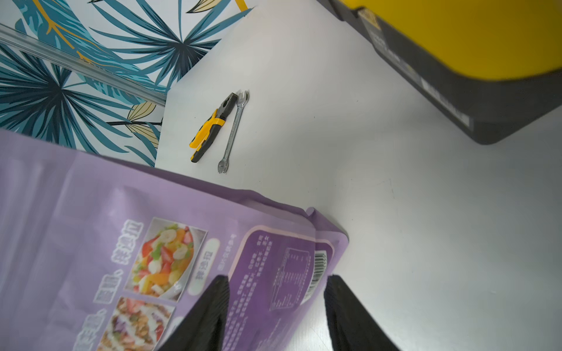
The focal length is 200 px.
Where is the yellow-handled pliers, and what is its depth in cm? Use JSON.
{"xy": [203, 139], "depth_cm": 42.0}
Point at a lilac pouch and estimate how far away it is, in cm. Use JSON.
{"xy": [120, 237], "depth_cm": 8.8}
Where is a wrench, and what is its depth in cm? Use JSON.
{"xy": [244, 95], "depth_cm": 36.3}
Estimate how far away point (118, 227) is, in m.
0.088
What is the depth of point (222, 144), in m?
0.398
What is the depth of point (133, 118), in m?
0.715
